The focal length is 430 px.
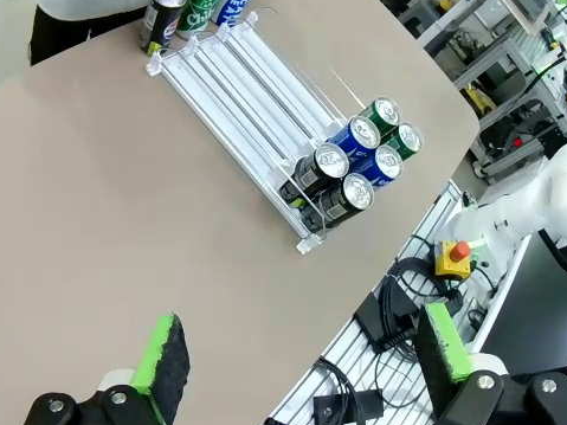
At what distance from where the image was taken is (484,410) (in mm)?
89

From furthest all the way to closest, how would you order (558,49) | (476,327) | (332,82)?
1. (558,49)
2. (476,327)
3. (332,82)

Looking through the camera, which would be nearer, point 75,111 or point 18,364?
point 18,364

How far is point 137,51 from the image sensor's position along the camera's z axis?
623 millimetres

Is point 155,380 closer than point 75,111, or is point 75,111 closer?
point 155,380

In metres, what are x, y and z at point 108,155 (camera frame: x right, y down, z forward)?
(-0.239, -0.077, 0.548)

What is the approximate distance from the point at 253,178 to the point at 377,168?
0.183 meters

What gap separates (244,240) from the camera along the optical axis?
605 mm

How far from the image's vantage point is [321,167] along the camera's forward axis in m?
0.554

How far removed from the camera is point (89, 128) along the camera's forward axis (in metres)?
0.547

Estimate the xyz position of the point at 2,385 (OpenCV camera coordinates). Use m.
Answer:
(-0.321, 0.203, 0.392)

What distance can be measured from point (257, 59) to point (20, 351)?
595 mm

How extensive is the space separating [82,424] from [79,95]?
22.08 inches

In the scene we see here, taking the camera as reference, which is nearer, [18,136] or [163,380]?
[163,380]

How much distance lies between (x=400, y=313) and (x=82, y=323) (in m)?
0.638

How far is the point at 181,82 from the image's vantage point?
637 millimetres

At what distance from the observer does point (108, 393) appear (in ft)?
0.338

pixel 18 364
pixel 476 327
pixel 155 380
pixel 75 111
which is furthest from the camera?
pixel 476 327

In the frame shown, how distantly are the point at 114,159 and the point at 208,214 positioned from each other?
0.153 metres

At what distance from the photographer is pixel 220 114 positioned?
2.134 feet

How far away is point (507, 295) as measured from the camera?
38.69 inches

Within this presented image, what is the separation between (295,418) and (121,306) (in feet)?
1.282

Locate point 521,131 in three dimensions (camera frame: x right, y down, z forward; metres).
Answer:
(1.495, -0.491, 2.372)
